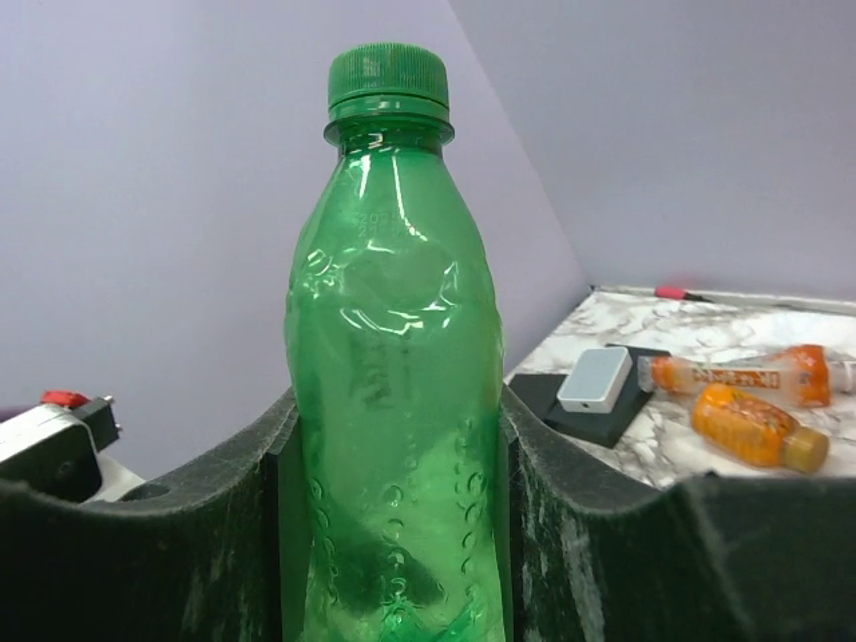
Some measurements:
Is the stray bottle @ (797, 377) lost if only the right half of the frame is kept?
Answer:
no
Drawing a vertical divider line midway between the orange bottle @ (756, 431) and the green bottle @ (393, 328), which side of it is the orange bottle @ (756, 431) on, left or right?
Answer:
right
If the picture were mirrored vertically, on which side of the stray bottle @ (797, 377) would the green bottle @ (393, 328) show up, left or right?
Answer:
left
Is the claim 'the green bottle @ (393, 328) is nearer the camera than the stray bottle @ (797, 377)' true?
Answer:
yes
